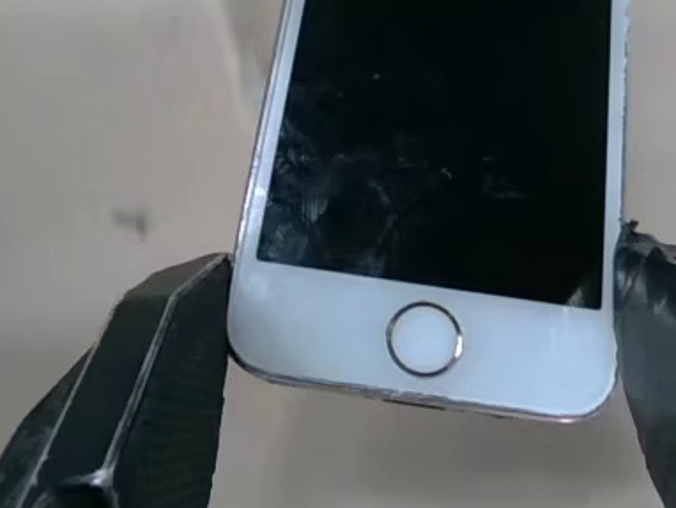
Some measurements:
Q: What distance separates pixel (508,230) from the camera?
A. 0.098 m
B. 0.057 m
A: A.
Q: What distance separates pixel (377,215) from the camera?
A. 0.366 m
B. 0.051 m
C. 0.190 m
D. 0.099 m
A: D.
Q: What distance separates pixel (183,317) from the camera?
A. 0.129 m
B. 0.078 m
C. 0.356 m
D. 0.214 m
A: B.
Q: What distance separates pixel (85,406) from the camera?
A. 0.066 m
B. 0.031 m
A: A.
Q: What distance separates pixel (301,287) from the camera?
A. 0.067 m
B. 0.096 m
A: B.
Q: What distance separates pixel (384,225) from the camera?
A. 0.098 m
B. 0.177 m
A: A.
